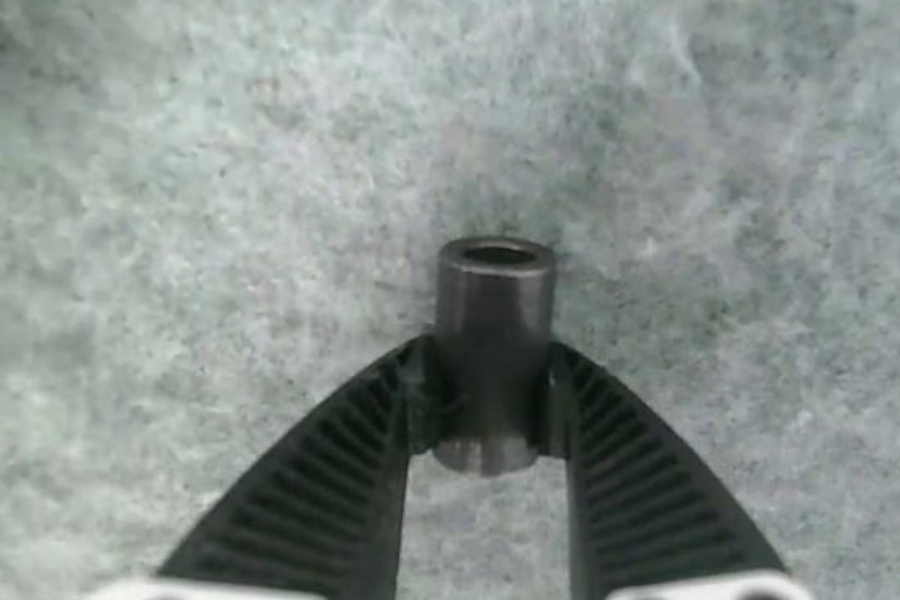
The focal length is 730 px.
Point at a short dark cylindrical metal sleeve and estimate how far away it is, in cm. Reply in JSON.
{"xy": [496, 282], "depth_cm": 11.0}
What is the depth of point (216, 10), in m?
0.12
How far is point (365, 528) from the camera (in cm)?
8.6
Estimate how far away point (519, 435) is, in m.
0.12
